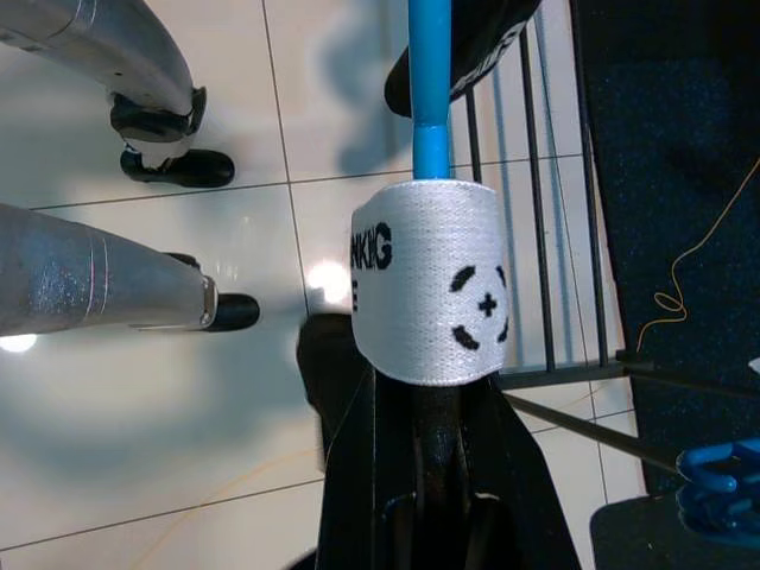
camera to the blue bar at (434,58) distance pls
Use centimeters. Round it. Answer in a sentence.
Relative to the camera, the blue bar at (434,58) sits at a depth of 9 cm.
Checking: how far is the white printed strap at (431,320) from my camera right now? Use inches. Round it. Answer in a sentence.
From the lens, the white printed strap at (431,320) is about 3 in away.
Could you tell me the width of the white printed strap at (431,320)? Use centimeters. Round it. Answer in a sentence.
The width of the white printed strap at (431,320) is 3 cm.
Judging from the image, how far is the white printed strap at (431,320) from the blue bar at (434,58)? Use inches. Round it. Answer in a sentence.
Measured in 3D, the distance from the white printed strap at (431,320) to the blue bar at (434,58) is 2 in.
